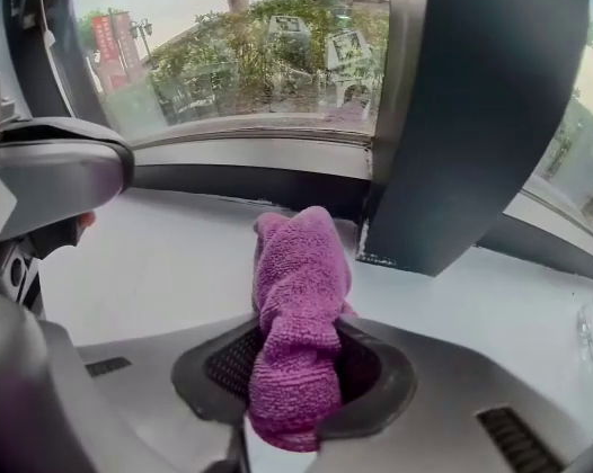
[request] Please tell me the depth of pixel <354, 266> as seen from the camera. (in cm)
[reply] 14.0 cm.
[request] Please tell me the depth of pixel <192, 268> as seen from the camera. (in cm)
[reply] 15.1 cm.
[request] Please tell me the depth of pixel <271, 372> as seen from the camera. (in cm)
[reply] 5.6 cm.
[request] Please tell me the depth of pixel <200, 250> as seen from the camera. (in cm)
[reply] 16.3 cm.
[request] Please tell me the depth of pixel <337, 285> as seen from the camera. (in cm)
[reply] 8.4 cm.
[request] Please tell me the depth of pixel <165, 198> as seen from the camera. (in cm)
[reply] 22.3 cm.
